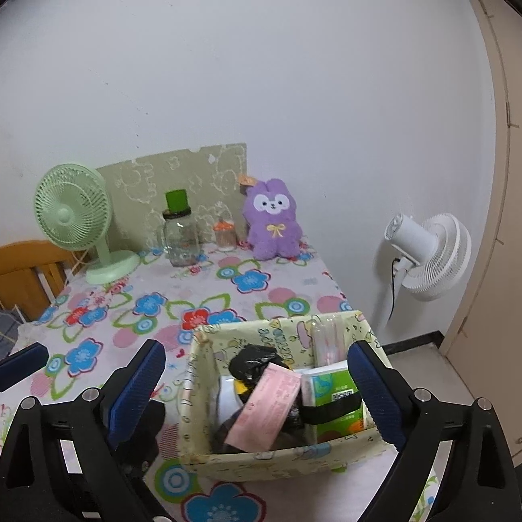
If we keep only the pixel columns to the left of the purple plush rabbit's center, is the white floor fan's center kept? no
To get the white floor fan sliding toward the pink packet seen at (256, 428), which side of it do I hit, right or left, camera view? right
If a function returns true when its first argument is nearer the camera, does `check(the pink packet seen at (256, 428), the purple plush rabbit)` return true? yes
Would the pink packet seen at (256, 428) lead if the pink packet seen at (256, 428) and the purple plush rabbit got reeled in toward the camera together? yes
